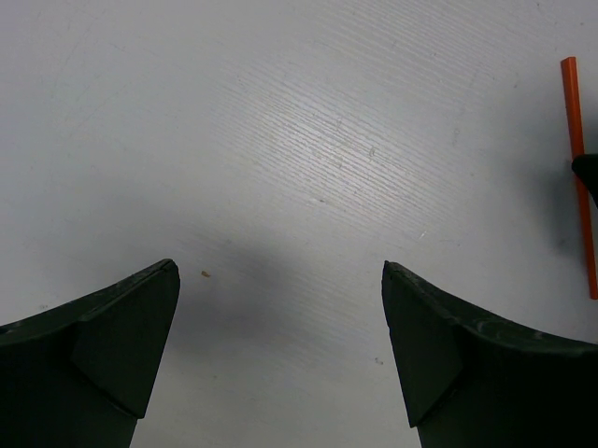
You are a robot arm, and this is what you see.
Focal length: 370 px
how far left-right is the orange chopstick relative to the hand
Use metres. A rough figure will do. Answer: right: 0.21
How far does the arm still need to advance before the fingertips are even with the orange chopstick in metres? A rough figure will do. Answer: 0.18
